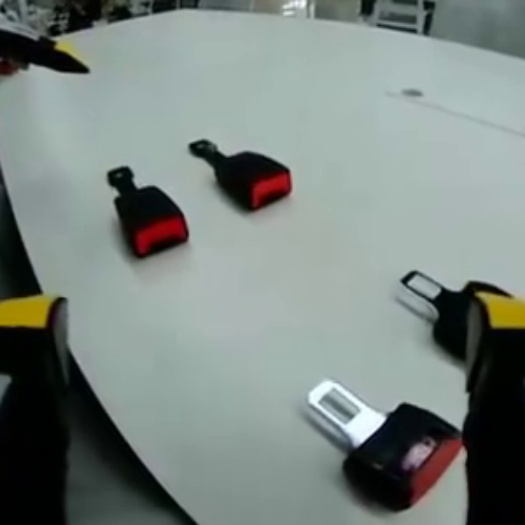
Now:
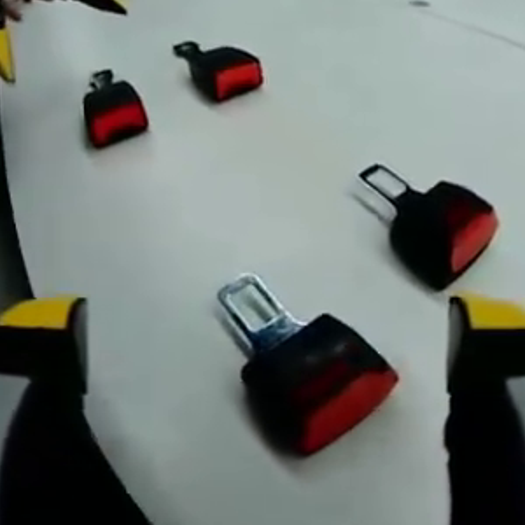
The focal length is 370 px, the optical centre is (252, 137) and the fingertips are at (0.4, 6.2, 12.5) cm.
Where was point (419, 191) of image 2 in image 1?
[453, 291]
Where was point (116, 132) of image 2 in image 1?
[157, 243]
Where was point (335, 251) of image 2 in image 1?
[391, 350]
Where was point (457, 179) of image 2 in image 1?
[482, 278]
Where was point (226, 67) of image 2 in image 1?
[260, 178]
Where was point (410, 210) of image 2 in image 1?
[447, 308]
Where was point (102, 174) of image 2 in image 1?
[150, 288]
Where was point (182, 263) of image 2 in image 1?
[258, 376]
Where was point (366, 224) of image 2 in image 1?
[412, 325]
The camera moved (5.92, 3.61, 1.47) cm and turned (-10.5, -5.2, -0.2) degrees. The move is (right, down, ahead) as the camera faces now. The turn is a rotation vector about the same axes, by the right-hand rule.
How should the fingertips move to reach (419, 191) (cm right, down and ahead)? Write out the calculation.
Match in image 1: (453, 291)
Lens distortion: too large to triangulate
Depth ≈ 19.6 cm
Right of the camera ≈ 9.6 cm
Down from the camera ≈ 3.1 cm
From the fingertips = (right, down, depth) − fingertips = (9.6, 3.1, 19.6) − (0.4, 6.2, 12.5) = (9.2, -3.1, 7.1) cm
Between the fingers? no
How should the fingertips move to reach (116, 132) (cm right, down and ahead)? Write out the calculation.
Match in image 1: (157, 243)
Lens distortion: small
Corrected for the turn = (157, 243) rotated by (10.5, 5.2, 0.2) degrees = (194, 171)
Shift in x = 194 − 116 = 78 px
Pixels from centre = 194 − 252 = -58 px
Depth = (focal length × move right − pixels from centre × move ahead) ÷ shift = (370 × 5.92 − (-58) × 1.47) ÷ 78 = (2190.4 − (-85.26)) ÷ 78 = 2275.66 ÷ 78 = 29.2 cm
Right of the camera ≈ -11.2 cm
Down from the camera ≈ -0.5 cm
From the fingertips = (right, down, depth) − fingertips = (-11.2, -0.5, 29.2) − (0.4, 6.2, 12.5) = (-11.6, -6.7, 16.7) cm
Between the fingers? no
